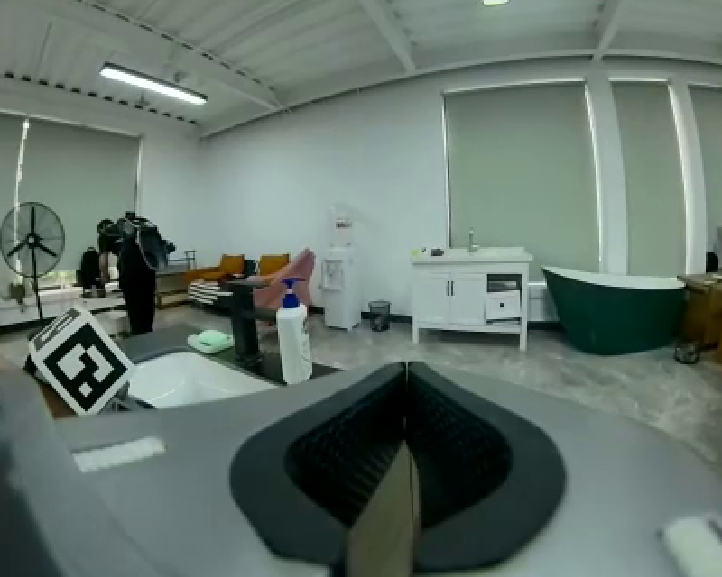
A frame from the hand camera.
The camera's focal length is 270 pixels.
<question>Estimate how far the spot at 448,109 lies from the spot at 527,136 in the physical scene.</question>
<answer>It comes to 85.5 cm.</answer>
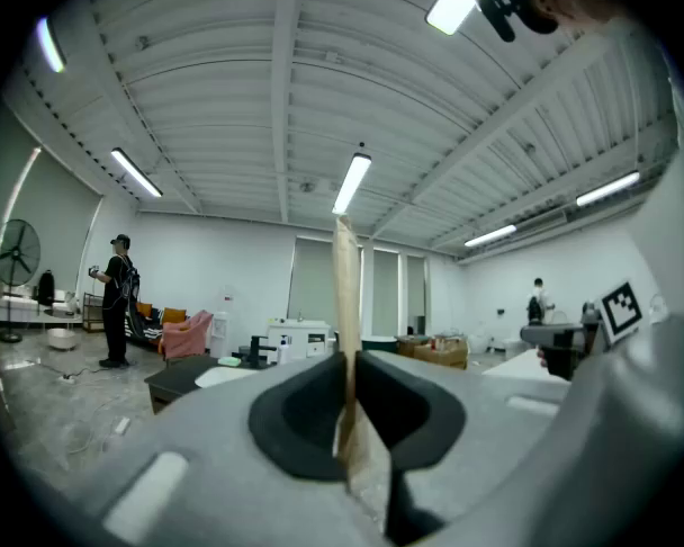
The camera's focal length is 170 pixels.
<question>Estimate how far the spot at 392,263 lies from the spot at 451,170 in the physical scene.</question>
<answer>It comes to 254.7 cm.</answer>
